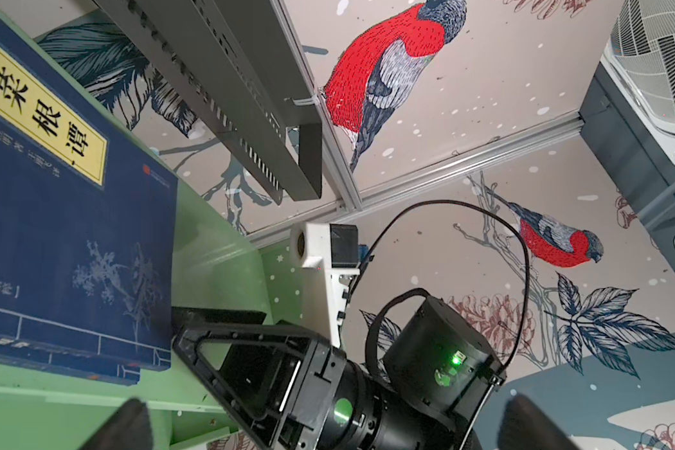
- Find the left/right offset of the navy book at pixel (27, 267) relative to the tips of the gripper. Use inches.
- Left 5.1 in
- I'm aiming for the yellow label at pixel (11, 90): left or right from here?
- Left
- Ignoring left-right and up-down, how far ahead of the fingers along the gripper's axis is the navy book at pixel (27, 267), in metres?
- 0.090 m
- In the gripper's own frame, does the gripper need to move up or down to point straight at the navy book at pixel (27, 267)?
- Down
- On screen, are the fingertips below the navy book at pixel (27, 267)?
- Yes
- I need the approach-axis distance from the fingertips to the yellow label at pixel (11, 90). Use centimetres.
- 13.5 cm
